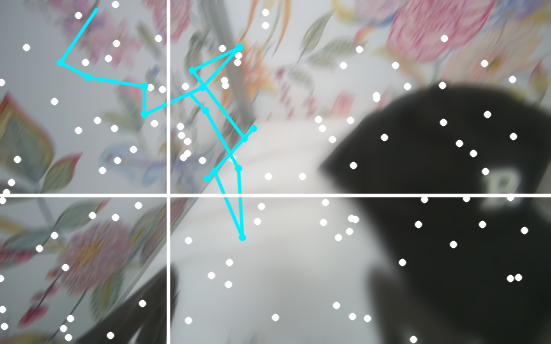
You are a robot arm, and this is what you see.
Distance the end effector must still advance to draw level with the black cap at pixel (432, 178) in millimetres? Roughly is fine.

99 mm

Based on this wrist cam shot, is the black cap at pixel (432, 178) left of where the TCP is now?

No

